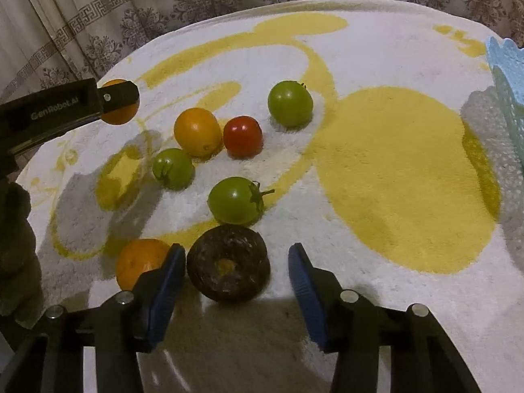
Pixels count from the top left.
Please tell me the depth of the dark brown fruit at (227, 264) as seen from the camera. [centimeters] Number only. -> 11
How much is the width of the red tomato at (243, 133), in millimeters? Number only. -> 28
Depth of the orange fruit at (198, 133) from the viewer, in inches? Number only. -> 7
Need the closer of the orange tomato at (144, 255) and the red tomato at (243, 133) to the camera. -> orange tomato
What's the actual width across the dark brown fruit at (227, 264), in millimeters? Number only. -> 40
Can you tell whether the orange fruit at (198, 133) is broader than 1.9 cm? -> yes
